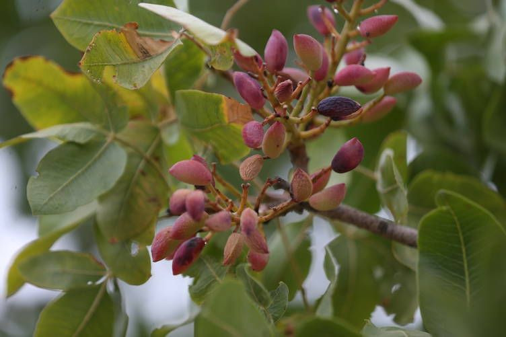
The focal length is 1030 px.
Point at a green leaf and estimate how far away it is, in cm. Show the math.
Pixel: (134, 188)
Endpoints: (121, 240), (151, 124)
Apparent size = √((151 − 121)² + (240 − 124)²) = 120 px
True size ≈ 6.4 cm
Distance from the camera = focal length × true size ÷ apparent size = 1030 × 6.4 ÷ 120 = 54.9 cm
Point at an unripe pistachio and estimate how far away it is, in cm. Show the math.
Pixel: (252, 231)
Endpoints: (244, 209), (260, 252)
Apparent size = √((260 − 244)² + (252 − 209)²) = 46 px
True size ≈ 2.0 cm
Distance from the camera = focal length × true size ÷ apparent size = 1030 × 2.0 ÷ 46 = 44.8 cm
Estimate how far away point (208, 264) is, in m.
0.51
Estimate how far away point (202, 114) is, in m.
0.52
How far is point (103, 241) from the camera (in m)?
0.56
